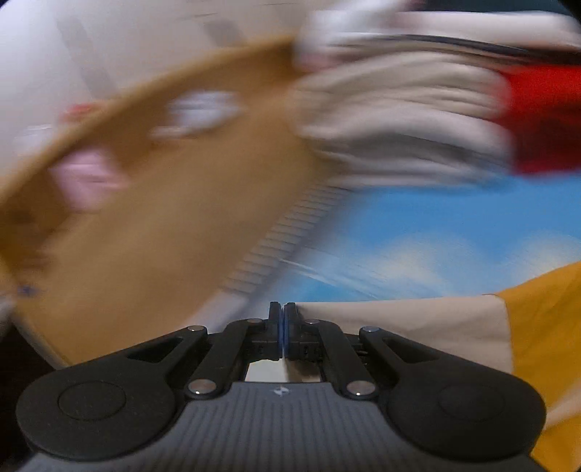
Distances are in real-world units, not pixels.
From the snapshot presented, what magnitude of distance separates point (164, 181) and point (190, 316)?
0.348 metres

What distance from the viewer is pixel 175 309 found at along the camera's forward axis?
63.3 centimetres

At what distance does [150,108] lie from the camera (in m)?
0.578

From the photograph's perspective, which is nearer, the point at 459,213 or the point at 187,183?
the point at 459,213

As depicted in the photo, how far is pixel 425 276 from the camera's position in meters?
0.453

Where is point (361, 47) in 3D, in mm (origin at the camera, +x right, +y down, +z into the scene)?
(215, -537, 583)

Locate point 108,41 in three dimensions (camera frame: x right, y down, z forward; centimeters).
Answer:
(-52.7, -60.3, 51.2)

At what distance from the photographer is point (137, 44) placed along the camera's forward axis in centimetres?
57.5

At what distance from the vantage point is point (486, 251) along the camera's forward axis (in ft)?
1.336

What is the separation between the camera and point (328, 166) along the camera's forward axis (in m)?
0.941

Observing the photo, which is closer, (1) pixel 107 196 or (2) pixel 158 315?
(1) pixel 107 196

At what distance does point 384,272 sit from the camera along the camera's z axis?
1.720 feet

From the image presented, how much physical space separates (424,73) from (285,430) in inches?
29.89

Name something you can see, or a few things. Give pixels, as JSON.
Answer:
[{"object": "mustard panel", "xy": [545, 326]}]

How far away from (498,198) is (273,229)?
2.076 ft

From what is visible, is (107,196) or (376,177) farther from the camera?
(376,177)

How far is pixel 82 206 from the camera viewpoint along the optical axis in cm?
48.3

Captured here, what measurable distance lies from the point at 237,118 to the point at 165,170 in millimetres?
264
